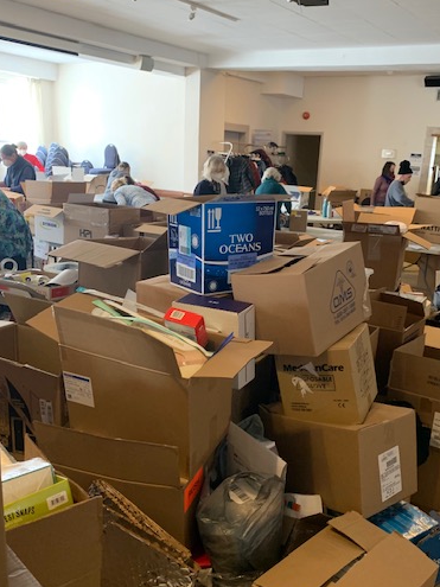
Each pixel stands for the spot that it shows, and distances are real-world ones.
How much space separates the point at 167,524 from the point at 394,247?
3412 millimetres

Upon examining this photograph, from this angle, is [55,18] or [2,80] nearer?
[55,18]

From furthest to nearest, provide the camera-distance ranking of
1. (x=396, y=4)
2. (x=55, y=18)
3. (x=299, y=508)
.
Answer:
(x=55, y=18), (x=396, y=4), (x=299, y=508)

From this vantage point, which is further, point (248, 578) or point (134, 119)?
point (134, 119)

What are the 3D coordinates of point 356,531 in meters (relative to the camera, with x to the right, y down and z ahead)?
(0.37, 0.65, 1.56)

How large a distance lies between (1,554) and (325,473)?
1.28 meters

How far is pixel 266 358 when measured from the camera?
218 cm

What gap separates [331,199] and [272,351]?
6.29 m

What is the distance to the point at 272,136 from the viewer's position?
11323 millimetres

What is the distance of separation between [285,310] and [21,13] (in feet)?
20.0

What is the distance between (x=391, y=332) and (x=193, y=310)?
3.34 ft

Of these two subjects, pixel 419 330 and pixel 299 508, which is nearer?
pixel 299 508

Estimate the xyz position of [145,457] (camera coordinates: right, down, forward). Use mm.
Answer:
(-192, 420, 1481)

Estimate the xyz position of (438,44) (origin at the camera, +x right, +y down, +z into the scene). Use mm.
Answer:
(2676, -3050, 7114)

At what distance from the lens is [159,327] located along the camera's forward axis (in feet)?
5.57

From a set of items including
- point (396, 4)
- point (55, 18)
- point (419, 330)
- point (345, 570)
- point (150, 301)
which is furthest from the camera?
point (55, 18)

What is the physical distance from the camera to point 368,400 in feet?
6.43

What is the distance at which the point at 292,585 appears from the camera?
136 cm

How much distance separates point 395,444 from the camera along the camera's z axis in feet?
6.13

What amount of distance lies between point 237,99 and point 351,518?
31.8 feet

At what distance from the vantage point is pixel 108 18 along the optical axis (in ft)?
22.8

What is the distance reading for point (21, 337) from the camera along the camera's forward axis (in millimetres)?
2225

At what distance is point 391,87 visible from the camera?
10.1 m
